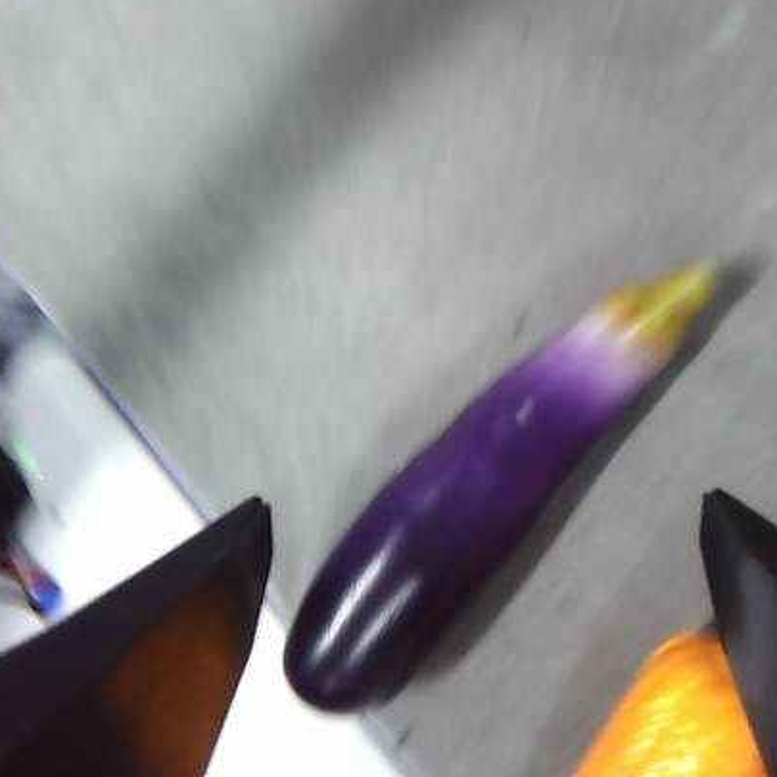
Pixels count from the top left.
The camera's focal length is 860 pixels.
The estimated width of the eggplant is 4 cm.
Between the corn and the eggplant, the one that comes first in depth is the corn.
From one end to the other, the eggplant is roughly 19 cm.
